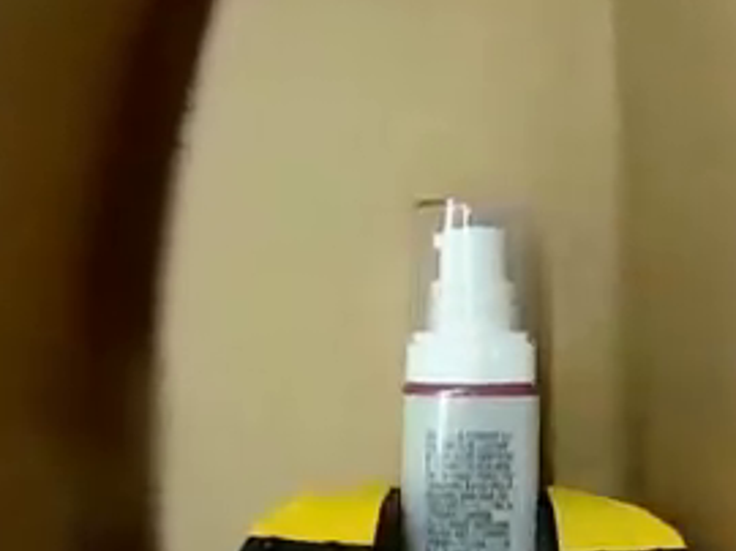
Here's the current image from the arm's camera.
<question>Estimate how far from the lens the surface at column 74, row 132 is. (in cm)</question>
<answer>approx. 13.8 centimetres</answer>
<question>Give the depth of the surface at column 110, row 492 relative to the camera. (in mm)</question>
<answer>approx. 148 millimetres</answer>
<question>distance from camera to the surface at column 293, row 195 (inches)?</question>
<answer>approx. 6.0 inches</answer>
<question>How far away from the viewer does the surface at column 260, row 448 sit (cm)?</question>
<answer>approx. 14.5 centimetres</answer>
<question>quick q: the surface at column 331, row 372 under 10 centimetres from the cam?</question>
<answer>nope</answer>
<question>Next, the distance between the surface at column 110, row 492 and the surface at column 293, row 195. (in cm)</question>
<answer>approx. 10.2 centimetres</answer>
